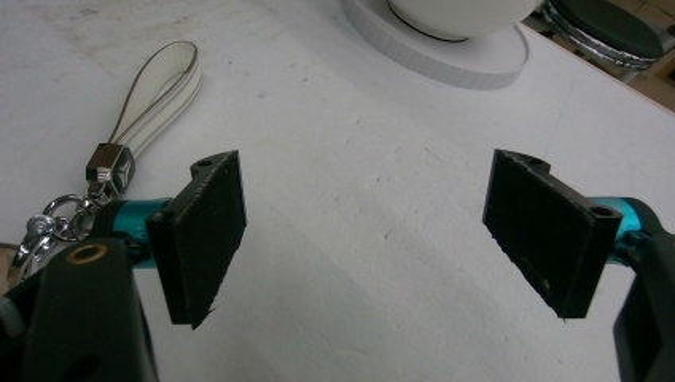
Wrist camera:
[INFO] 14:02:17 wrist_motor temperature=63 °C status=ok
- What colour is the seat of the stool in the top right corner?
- The stool's seat is dark green.
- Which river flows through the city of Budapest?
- The Danube
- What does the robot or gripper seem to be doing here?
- Reaching over a table with open jaws
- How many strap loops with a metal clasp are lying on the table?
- There is one strap loop with a metal clasp.
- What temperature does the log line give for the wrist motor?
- The log line gives a wrist motor temperature of 63 °C.
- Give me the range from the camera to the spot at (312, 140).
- 18.3 cm.
